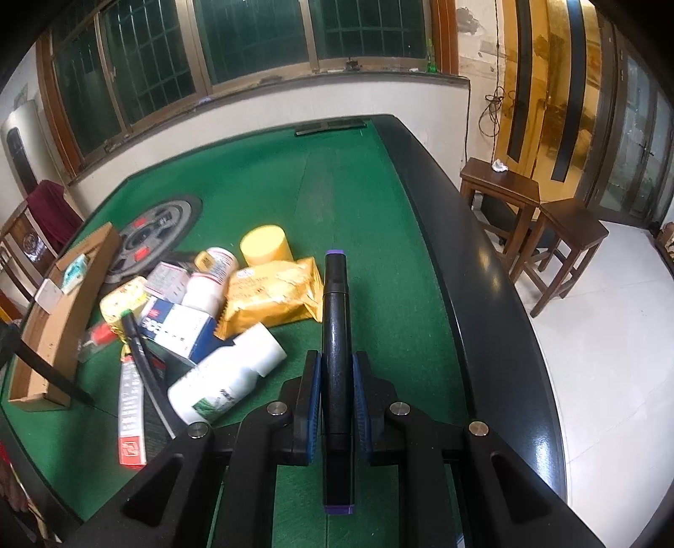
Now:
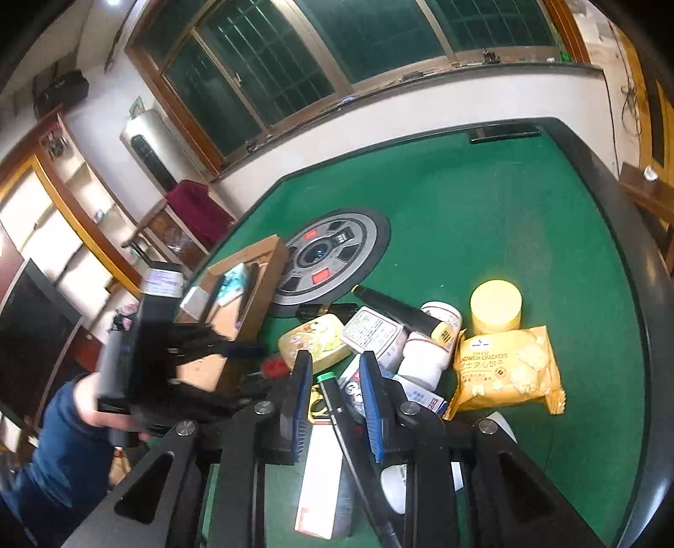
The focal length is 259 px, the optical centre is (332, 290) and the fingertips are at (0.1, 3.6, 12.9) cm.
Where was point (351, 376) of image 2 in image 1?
[147, 314]
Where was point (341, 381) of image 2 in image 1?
[139, 319]
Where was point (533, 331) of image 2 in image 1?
[299, 261]
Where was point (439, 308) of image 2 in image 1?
[215, 252]
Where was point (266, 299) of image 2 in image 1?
[98, 280]
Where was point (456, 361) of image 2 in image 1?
[226, 290]
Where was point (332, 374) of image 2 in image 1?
[131, 312]
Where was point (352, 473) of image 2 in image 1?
[148, 394]
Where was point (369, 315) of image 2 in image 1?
[163, 267]
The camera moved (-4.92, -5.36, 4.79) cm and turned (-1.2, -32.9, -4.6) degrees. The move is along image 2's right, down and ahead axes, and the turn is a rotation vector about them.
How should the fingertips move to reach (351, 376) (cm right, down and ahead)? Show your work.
Match in image 1: (147, 314)
Lens distortion: significant, but it mostly cancels in the depth
Without the rotation = (147, 314) rotated by (1.2, 32.9, 4.6) degrees = (319, 298)
Shift in y = 298 - 376 = -78 px
Pixels from centre = 298 - 290 = 8 px
Depth = (focal length * move down - pixels from centre * move ahead) / shift = (259 * (-5.36) - 8 * 4.79) / (-78) = (-1388.24 - 38.32) / (-78) = -1426.56 / (-78) = 18.3 cm
Right of the camera ~ 1.4 cm
Down from the camera ~ 6.4 cm
Offset = (right, down, depth) - fingertips = (1.4, 6.4, 18.3) - (0.1, 3.6, 12.9) = (1.3, 2.8, 5.4) cm
Between the fingers? no
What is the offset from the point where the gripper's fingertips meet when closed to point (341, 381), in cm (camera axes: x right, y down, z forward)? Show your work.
Match in image 1: (139, 319)
Lens distortion: significant, but it mostly cancels in the depth
Without the rotation = (139, 319) rotated by (1.2, 32.9, 4.6) degrees = (314, 301)
Shift in y = 301 - 381 = -80 px
Pixels from centre = 301 - 290 = 11 px
Depth = (focal length * move down - pixels from centre * move ahead) / shift = (259 * (-5.36) - 11 * 4.79) / (-80) = (-1388.24 - 52.69) / (-80) = -1440.93 / (-80) = 18.0 cm
Right of the camera ~ 0.6 cm
Down from the camera ~ 6.7 cm
Offset = (right, down, depth) - fingertips = (0.6, 6.7, 18.0) - (0.1, 3.6, 12.9) = (0.5, 3.1, 5.1) cm
Between the fingers? no
